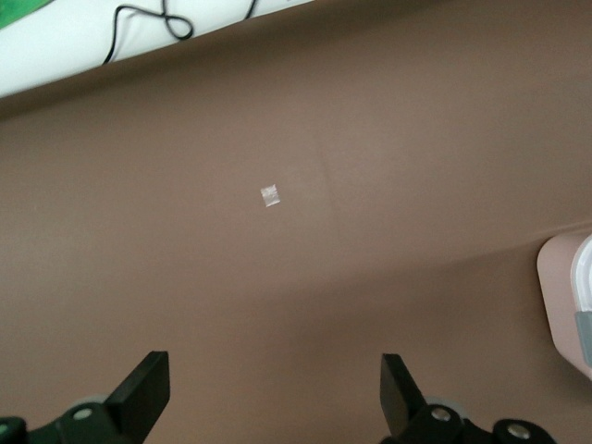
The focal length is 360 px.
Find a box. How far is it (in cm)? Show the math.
Location: (559, 296)
Edge pixels: (564, 234), (564, 357)
Span in pixels = 357 − 234 = 123 px
Physical span ≈ 16.8 cm
Depth = focal length × physical span ÷ span in pixels = 360 × 16.8 ÷ 123 = 49.2 cm
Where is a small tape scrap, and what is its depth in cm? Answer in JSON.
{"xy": [271, 196], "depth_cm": 56.0}
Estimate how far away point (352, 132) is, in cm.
53.9
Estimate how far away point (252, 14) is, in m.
0.54
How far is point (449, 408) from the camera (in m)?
0.11
